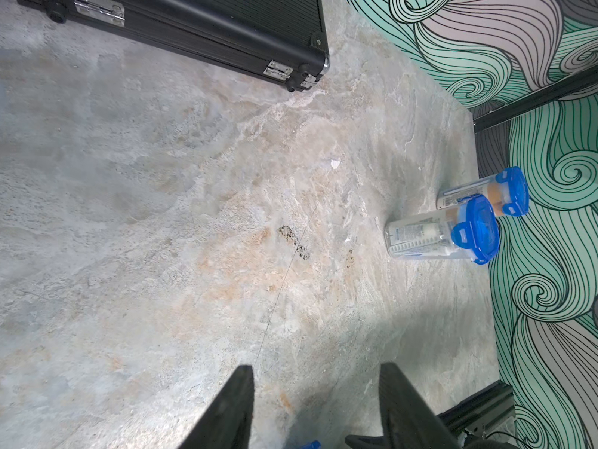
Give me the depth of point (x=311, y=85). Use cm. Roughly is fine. around 35 cm
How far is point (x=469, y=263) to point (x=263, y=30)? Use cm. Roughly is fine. around 62 cm
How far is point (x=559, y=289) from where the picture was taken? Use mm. around 579 mm
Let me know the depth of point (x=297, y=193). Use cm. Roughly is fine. around 34 cm
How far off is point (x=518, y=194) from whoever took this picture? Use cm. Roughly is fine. around 42 cm
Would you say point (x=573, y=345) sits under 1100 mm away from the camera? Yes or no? yes
